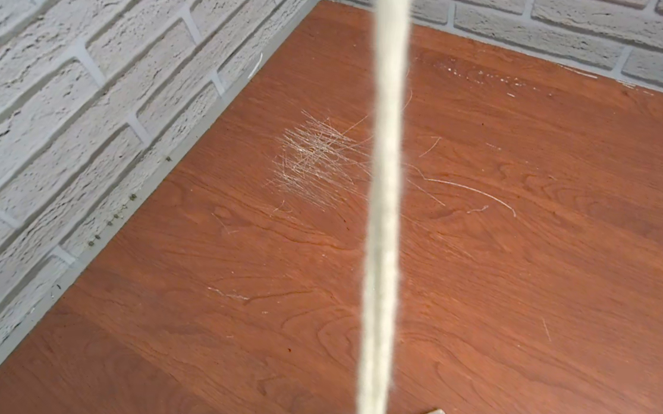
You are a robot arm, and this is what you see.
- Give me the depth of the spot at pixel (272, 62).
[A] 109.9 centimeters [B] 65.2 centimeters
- [B]
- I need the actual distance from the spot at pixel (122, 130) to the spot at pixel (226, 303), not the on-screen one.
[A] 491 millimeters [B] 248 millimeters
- [B]
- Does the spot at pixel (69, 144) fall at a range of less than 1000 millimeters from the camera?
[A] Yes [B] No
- [A]
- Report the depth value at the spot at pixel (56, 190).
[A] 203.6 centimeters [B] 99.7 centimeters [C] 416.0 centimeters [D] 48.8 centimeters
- [D]
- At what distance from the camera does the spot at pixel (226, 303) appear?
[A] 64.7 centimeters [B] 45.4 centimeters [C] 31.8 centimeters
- [B]
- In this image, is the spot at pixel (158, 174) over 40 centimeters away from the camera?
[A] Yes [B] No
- [A]
